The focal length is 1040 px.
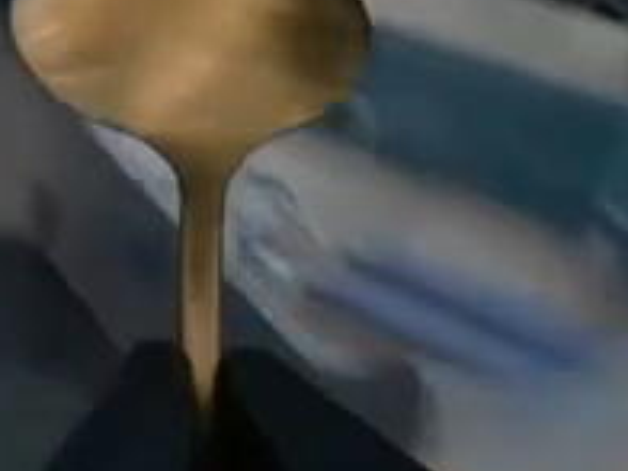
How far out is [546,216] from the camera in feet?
1.31

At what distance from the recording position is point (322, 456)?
0.265ft

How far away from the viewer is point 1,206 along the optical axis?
330 mm

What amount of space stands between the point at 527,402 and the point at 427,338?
0.115ft

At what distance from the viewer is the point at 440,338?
1.116ft

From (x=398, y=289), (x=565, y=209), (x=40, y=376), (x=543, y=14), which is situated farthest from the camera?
(x=543, y=14)

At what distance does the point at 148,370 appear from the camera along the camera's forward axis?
97 mm

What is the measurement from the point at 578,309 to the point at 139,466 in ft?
0.99

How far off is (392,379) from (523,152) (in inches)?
8.38

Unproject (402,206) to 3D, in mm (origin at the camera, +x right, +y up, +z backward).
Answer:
(30, 11, -395)

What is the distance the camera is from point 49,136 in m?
0.32

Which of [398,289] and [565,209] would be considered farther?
[565,209]

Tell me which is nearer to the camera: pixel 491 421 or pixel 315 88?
pixel 315 88

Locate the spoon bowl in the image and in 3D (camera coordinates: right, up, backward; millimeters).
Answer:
(187,24), at (-14, 23, -111)

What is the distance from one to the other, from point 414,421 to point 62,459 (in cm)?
13.8

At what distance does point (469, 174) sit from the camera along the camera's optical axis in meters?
0.41

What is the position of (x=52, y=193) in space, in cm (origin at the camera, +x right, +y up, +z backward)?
(-8.5, 1.3, -32.7)

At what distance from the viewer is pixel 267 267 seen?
0.35m
